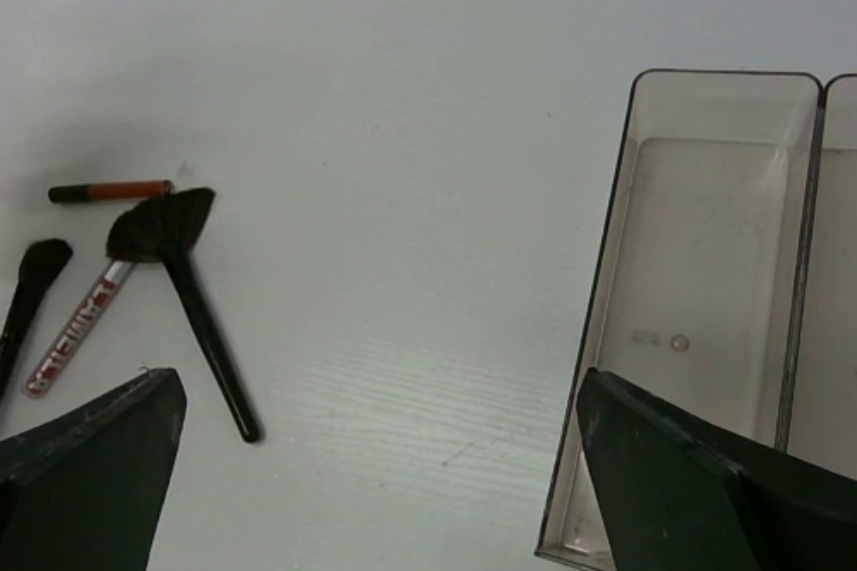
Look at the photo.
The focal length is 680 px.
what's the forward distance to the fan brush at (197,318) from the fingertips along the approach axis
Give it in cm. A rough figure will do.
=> Around 18 cm forward.
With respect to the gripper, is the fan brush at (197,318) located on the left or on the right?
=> Left, no doubt.
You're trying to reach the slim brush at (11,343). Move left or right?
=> For the slim brush at (11,343), it's left.
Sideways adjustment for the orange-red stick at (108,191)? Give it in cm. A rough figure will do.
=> From here, 19 cm left.
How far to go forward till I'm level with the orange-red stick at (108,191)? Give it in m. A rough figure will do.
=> Around 0.28 m forward.
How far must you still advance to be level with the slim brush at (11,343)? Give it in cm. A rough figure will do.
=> Looks like 19 cm.
